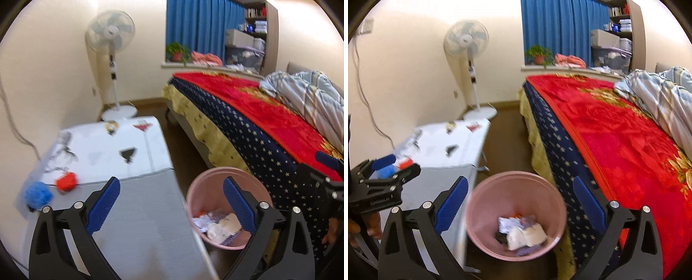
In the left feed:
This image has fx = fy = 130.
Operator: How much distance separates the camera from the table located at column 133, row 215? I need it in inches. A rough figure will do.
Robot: 10 inches
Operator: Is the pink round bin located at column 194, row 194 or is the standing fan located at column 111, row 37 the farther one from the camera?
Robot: the standing fan
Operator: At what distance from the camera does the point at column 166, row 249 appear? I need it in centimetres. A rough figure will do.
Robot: 19 centimetres
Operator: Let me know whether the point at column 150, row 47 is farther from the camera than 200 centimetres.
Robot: no
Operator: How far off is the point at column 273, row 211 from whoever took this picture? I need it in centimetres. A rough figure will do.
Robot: 5 centimetres
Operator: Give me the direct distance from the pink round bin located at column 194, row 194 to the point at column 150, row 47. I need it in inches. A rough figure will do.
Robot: 59 inches
